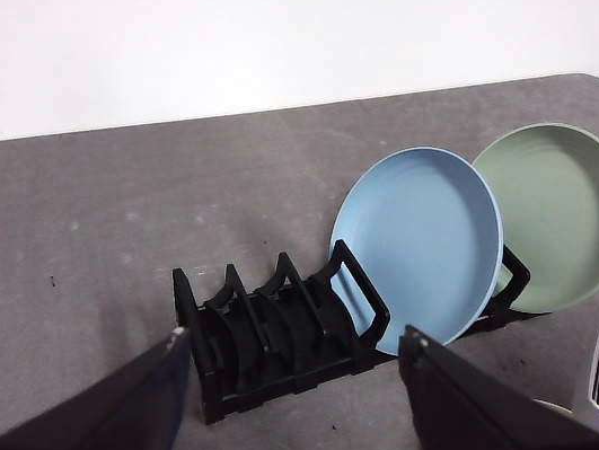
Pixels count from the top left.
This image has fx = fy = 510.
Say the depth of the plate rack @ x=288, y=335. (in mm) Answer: about 507 mm
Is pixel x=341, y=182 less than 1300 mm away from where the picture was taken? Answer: yep
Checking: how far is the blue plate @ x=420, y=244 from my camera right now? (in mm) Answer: about 508 mm
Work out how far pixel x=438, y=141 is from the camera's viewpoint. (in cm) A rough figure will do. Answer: about 85 cm
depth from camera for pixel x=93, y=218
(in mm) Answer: about 634 mm
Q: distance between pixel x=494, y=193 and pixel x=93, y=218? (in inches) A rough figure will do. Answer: about 19 in
